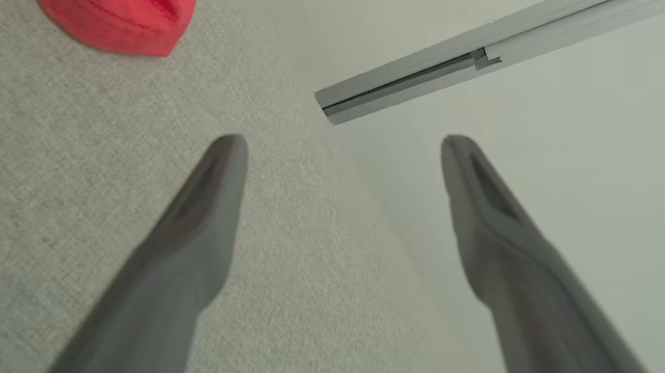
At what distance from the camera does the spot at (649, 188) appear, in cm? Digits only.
72.7
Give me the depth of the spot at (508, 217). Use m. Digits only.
0.081
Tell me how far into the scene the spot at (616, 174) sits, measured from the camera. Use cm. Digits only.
72.6
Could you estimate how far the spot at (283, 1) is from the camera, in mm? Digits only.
659
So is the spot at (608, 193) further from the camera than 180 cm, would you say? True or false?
False.
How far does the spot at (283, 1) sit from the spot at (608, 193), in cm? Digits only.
55.0
